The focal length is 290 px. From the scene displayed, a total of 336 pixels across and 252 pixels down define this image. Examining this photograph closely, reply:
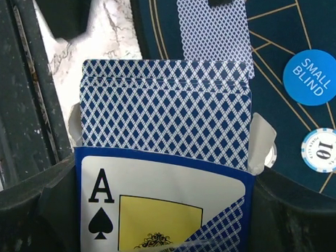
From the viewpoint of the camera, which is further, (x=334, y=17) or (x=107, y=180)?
(x=334, y=17)

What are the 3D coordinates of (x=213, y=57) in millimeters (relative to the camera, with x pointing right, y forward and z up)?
(43, 264, 65)

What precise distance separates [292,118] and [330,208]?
21.2cm

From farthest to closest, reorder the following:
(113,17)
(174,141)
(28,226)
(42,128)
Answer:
(42,128)
(113,17)
(174,141)
(28,226)

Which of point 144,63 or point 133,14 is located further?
point 133,14

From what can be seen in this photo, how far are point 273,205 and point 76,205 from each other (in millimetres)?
71

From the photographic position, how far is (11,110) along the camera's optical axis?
0.313 metres

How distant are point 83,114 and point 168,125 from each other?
0.107ft

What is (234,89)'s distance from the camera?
9.1 centimetres

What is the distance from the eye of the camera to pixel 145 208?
4.11 inches

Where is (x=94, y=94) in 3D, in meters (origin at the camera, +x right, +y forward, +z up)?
(-0.027, 0.104, 0.011)

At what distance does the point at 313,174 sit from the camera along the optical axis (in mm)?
257

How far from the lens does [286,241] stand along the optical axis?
64 mm

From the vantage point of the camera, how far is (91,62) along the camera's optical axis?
0.342ft

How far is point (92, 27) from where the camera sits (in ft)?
0.949

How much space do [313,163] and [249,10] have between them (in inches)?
5.96

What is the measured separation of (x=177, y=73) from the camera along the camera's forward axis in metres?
0.096
